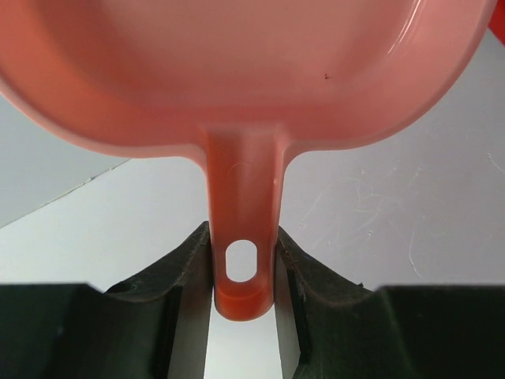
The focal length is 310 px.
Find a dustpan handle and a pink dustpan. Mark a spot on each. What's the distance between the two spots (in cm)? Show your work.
Dustpan handle: pixel (245, 159), depth ≈ 10.3 cm
Pink dustpan: pixel (241, 86), depth ≈ 11.7 cm
Difference in the image plane ≈ 2.9 cm
Depth difference = 11.7 − 10.3 = 1.4 cm
Distance = √(difference in the image plane² + depth difference²) = √(2.9² + 1.4²) = 3.2 cm
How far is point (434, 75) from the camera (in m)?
0.098
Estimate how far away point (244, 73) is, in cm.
11.5
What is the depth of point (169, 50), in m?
0.109
